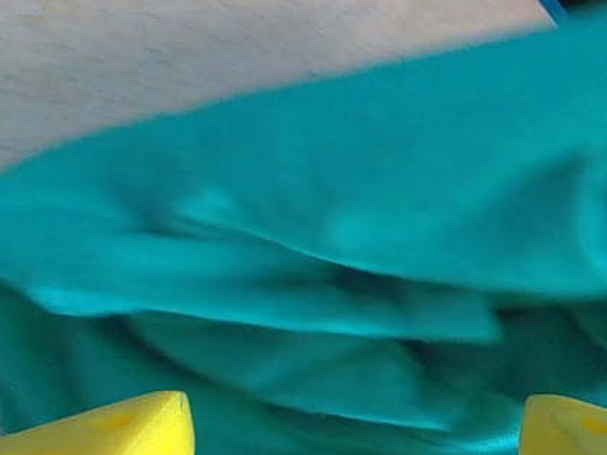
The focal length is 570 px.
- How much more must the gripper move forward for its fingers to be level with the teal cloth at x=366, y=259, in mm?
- 21 mm
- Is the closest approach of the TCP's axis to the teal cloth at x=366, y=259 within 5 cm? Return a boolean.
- true
